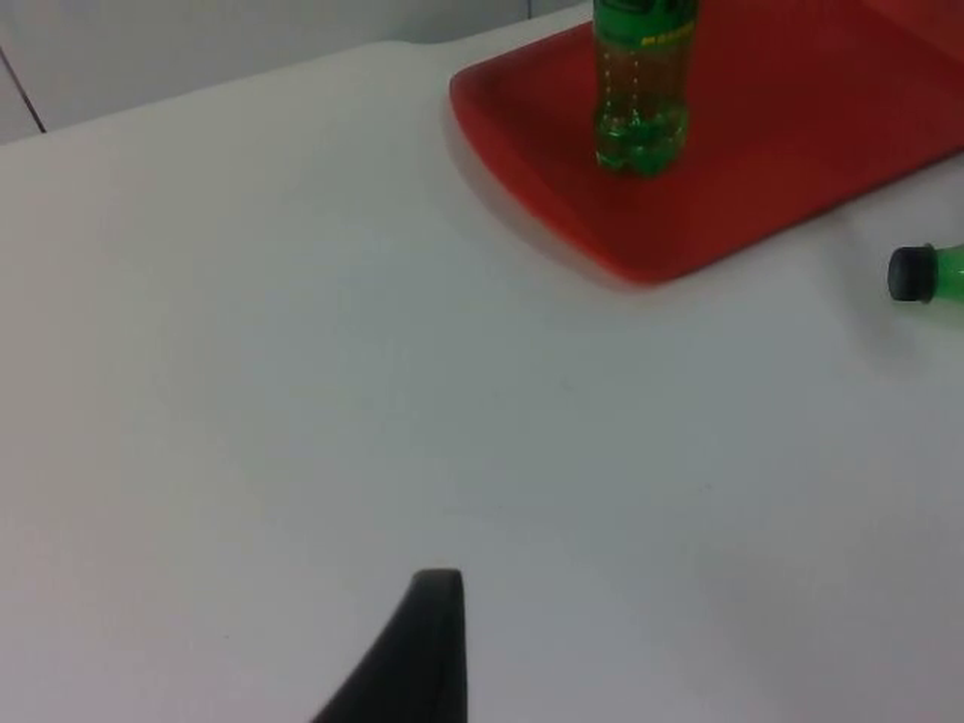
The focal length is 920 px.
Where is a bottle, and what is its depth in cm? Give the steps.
Location: (643, 36)
Opposite edges: (598, 87), (684, 87)
Apparent size = 684 - 598 = 86 px
Actual size ≈ 5.2 cm
Distance = focal length * actual size / apparent size = 920 * 5.2 / 86 = 55.6 cm
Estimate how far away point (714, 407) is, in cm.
49.1
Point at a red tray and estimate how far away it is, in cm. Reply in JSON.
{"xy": [821, 101], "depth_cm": 64.7}
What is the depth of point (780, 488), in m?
0.457
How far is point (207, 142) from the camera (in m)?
0.675
